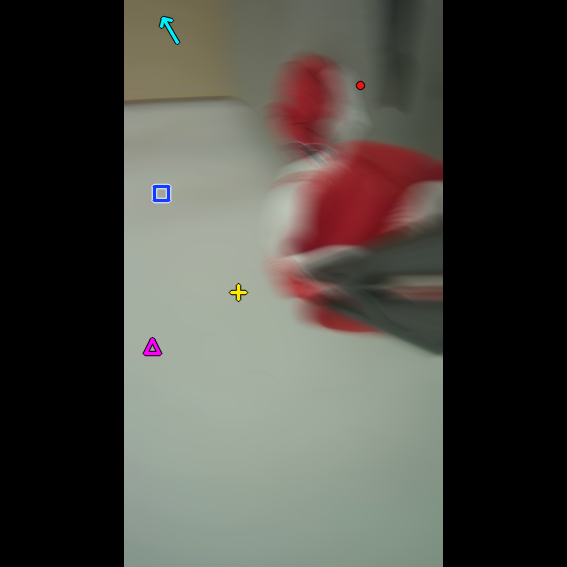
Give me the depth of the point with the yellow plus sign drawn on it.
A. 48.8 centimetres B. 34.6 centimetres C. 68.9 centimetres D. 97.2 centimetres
C.

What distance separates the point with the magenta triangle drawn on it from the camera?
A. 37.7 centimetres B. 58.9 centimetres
B.

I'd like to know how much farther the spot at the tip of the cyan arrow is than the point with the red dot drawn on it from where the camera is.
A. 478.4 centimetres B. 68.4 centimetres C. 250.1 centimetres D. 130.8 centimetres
B.

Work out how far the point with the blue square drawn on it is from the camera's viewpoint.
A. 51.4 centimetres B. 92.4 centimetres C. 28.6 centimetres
B.

